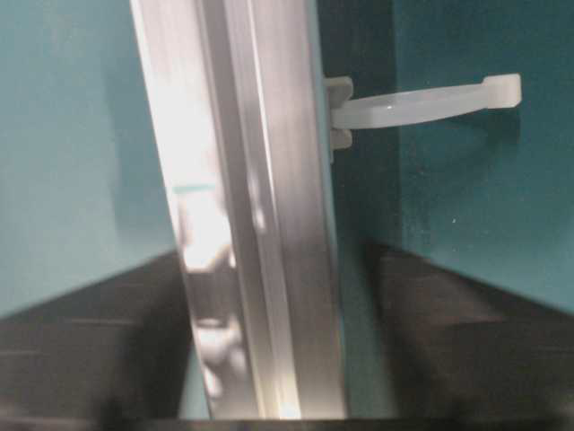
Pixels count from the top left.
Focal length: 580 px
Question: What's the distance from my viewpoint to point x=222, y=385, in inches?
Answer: The depth is 4.7 inches.

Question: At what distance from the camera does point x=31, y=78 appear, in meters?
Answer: Roughly 0.149 meters from the viewpoint.

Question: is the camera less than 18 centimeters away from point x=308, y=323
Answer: Yes.

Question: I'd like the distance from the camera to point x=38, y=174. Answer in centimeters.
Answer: Estimated at 15.9 centimeters.

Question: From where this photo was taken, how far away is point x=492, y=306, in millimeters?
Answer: About 96 millimeters.

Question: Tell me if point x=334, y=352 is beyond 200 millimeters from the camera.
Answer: No.

